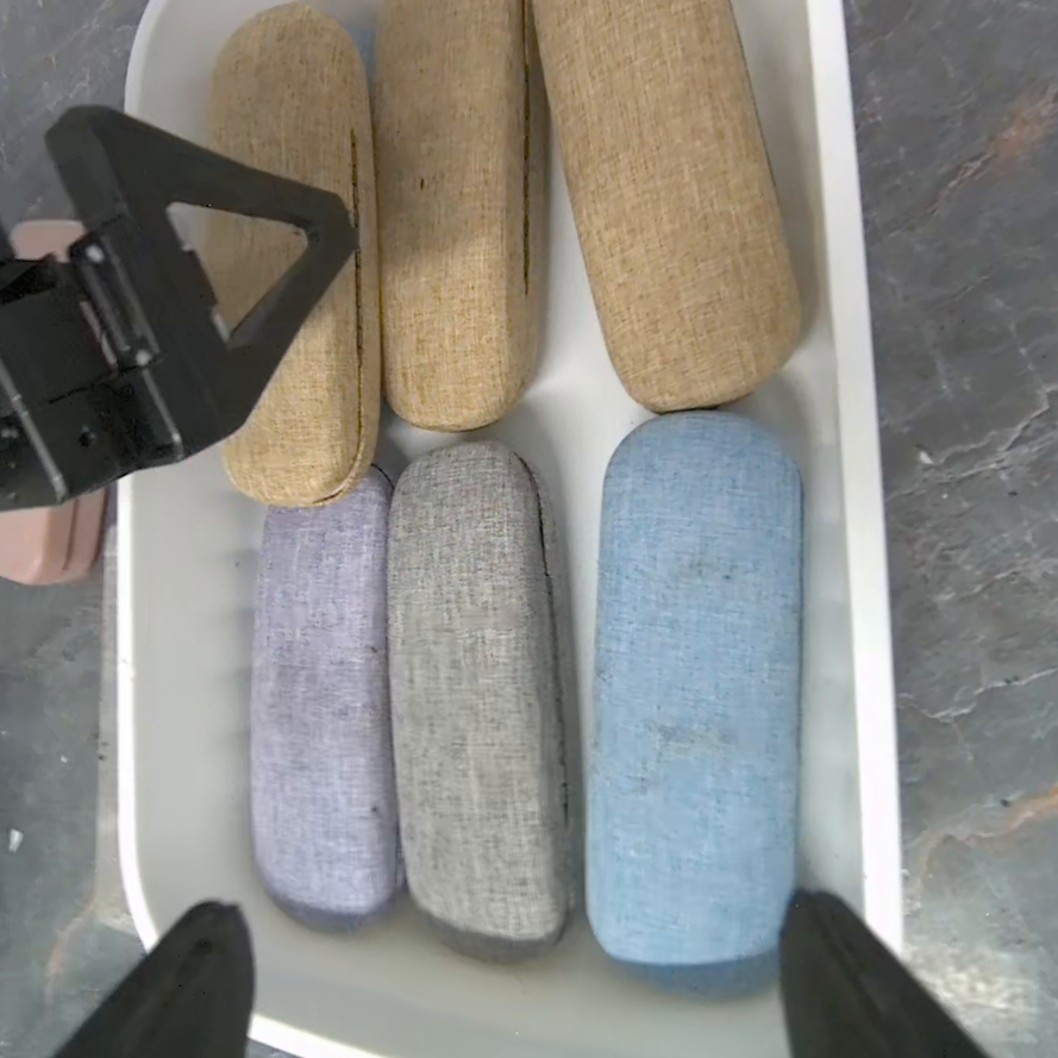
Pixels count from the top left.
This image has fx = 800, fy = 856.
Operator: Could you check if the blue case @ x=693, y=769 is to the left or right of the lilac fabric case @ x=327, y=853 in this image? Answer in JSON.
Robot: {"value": "right"}
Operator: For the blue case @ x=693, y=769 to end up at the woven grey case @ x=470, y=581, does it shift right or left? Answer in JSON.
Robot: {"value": "left"}
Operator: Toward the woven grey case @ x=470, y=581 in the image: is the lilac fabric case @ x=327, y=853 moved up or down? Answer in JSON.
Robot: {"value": "up"}
